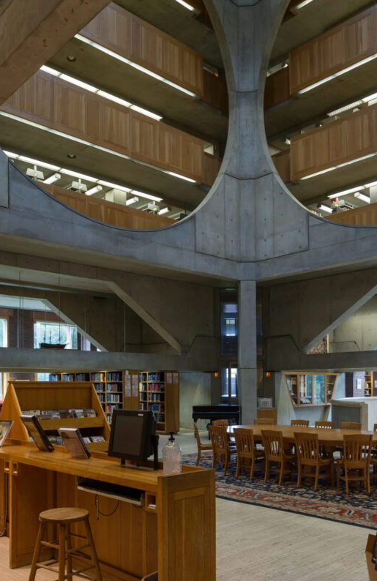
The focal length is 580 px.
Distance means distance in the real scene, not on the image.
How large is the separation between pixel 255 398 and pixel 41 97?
924 cm

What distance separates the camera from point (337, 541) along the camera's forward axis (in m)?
6.09

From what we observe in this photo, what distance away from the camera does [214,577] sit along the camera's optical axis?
157 inches

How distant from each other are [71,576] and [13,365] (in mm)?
9221

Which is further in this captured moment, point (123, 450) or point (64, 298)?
point (64, 298)

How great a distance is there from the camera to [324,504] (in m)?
7.72

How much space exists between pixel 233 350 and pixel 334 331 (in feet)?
14.0

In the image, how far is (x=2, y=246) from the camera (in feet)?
41.1

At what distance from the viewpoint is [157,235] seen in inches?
549

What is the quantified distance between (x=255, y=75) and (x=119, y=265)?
6359mm

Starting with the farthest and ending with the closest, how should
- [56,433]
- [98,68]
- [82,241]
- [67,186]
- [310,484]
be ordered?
[67,186] → [98,68] → [82,241] → [310,484] → [56,433]

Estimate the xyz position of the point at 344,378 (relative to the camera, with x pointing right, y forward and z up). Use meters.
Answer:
(6.21, 23.28, -3.50)

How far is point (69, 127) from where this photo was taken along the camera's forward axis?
12951mm

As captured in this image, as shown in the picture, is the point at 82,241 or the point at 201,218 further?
the point at 201,218

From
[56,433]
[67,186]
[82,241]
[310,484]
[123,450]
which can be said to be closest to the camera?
[123,450]

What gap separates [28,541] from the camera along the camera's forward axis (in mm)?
5207

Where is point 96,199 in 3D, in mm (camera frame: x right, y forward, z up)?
(-2208, 13824, 2201)

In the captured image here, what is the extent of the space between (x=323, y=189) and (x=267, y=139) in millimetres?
2799

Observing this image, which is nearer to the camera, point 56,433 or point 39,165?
point 56,433

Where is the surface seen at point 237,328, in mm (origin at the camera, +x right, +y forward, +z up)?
(1388, 16445, -1081)

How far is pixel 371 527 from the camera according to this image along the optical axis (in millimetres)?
6552

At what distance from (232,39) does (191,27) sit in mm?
2354

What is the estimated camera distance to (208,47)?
1799cm
